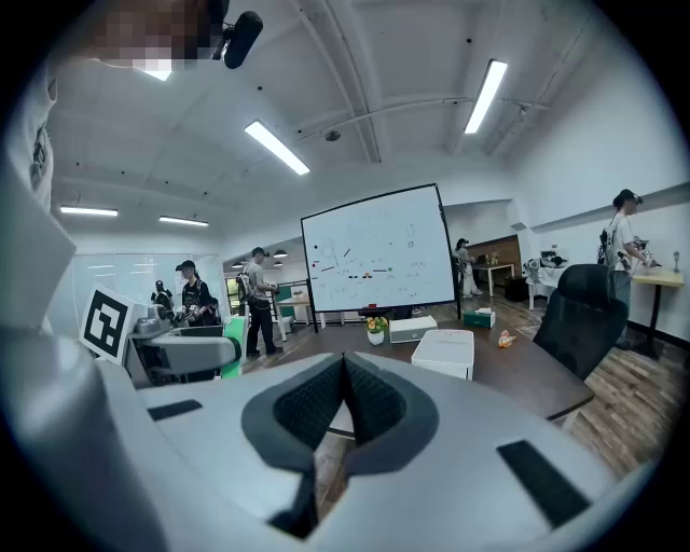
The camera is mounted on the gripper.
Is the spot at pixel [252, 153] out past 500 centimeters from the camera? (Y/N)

N

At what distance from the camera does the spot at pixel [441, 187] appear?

around 262 centimeters

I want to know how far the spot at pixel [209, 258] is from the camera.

around 411 centimeters

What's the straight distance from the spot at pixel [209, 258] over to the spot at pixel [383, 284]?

around 530 centimeters

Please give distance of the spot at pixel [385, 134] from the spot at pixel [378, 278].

around 254 centimeters

